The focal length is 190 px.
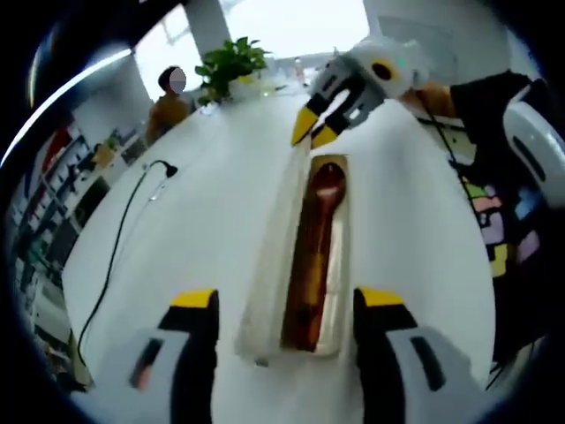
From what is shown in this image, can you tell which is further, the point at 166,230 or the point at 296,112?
the point at 296,112

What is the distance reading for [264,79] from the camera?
0.750 metres

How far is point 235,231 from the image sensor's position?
8.89 inches

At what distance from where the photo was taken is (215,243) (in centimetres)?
22.0

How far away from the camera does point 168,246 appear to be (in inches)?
9.33

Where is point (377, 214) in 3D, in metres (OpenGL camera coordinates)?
(0.102, -0.005, -0.194)

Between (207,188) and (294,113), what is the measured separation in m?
0.332

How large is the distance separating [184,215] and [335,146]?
287 millimetres

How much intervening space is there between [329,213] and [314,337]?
12.5cm

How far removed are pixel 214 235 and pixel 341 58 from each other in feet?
0.892

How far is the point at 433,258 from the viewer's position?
0.456 ft

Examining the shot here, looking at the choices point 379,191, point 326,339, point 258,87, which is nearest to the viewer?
point 326,339

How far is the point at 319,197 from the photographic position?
0.670 ft

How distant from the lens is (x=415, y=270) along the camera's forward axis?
13.9 cm

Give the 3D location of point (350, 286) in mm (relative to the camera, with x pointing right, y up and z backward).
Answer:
(56, -68, -148)

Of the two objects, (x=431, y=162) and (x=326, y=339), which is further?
(x=431, y=162)

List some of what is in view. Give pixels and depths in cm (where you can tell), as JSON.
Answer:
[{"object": "potted plant", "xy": [232, 62], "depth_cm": 65.8}, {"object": "black cable", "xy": [113, 256]}, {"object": "white table", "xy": [203, 194], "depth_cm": 30.2}, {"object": "brown wooden spoon", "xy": [322, 222], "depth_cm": 18.5}, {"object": "seated person", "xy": [168, 106], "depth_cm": 94.0}, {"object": "long cream cutlery case", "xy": [344, 265], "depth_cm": 16.4}]

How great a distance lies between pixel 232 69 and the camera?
688mm
